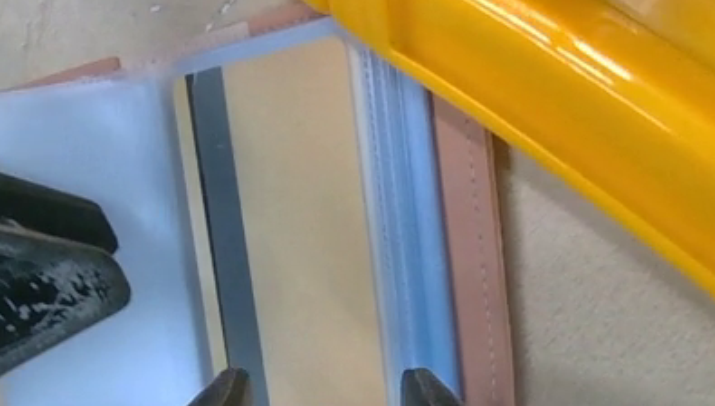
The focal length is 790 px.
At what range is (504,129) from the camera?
130mm

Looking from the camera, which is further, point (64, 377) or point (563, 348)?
point (64, 377)

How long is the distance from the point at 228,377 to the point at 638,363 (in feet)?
0.26

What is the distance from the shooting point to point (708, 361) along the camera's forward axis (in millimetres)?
147

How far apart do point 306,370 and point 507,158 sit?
68 mm

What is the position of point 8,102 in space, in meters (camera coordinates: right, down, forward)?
(-0.103, -0.029, 0.232)

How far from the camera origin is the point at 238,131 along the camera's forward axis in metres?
0.19

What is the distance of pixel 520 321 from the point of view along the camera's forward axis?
0.546 feet

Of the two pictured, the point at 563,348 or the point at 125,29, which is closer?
the point at 563,348

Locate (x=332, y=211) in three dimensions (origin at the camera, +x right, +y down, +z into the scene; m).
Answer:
(-0.006, 0.002, 0.181)

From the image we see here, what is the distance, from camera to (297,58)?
18.5 cm

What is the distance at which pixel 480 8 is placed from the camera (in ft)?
0.39

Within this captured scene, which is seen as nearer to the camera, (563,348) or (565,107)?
(565,107)

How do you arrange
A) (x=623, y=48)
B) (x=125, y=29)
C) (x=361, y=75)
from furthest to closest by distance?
(x=125, y=29) → (x=361, y=75) → (x=623, y=48)

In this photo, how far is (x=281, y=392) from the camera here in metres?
0.19

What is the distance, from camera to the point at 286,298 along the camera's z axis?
0.19 metres

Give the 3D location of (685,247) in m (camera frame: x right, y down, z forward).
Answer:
(0.048, 0.007, 0.116)

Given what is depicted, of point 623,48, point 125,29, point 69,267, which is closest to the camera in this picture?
point 623,48

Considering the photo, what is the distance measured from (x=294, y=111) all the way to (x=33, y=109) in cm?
8.9

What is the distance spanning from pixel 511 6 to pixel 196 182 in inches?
4.25

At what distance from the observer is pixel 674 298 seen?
0.15 metres

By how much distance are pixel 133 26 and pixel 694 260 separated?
6.37 inches

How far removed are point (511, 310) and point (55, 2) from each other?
0.16 meters
